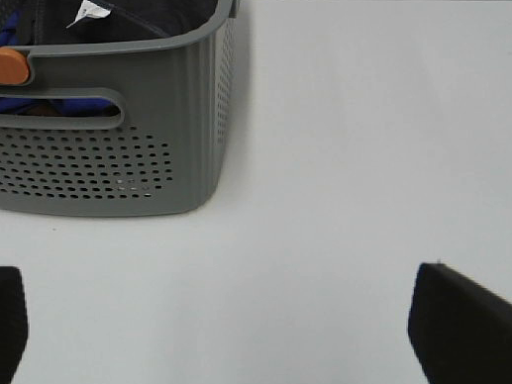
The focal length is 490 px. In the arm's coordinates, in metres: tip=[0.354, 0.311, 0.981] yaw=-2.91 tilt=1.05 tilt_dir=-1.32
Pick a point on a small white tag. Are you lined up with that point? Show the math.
Small white tag: pixel (89, 11)
Where the gripper would land if lowered vertically: below the image
Gap right in the image: about -0.117 m
Gap up in the image: about 0.338 m
Image right, in the arm's axes = (cos(yaw), sin(yaw)) = (cos(-2.91), sin(-2.91)) = (-0.973, -0.230)
Image up, in the arm's axes = (-sin(yaw), cos(yaw)) = (0.230, -0.973)
Move = gap right * image right + gap up * image up = -0.117 * (-0.973, -0.230) + 0.338 * (0.230, -0.973) = (0.192, -0.302) m
Goal = tip + move = (0.354, 0.311) + (0.192, -0.302) = (0.546, 0.009) m
Distance to move = sqrt(0.192^2 + (-0.302)^2) = 0.358 m
Lined up (within 0.02 m)? 0.358 >= 0.02, so no
